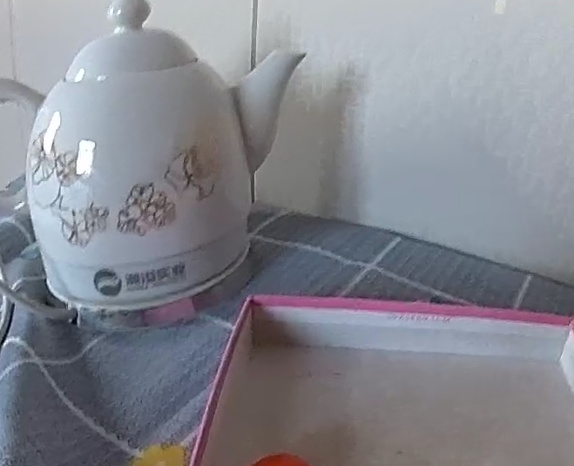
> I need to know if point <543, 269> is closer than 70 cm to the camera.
Yes.
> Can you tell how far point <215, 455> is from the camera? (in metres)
0.214
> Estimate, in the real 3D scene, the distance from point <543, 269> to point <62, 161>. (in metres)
0.348
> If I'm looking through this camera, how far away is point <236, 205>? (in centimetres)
34.5
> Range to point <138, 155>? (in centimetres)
29.1
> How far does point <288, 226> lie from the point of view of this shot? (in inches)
17.6
